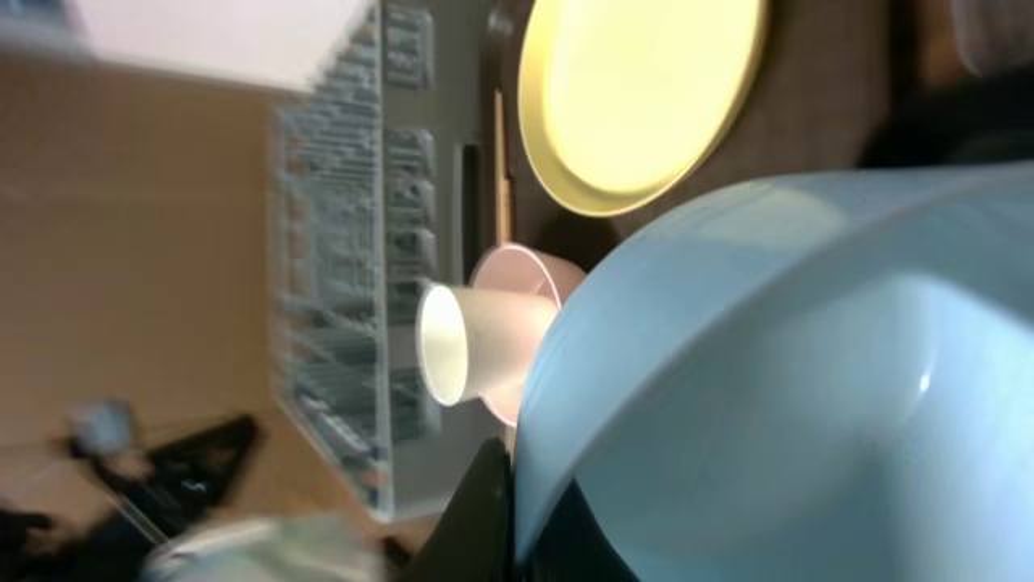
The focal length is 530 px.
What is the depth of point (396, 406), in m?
0.416
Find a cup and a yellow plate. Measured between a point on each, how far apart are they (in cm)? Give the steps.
Cup: at (482, 325), depth ≈ 32.2 cm
Yellow plate: at (637, 65), depth ≈ 29.7 cm
Difference in the image plane ≈ 17.4 cm
Depth difference = 32.2 - 29.7 = 2.5 cm
Straight-line distance = √(difference in the image plane² + depth difference²) = √(17.4² + 2.5²) = 17.6 cm
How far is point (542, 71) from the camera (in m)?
0.365
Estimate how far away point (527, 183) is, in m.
0.401
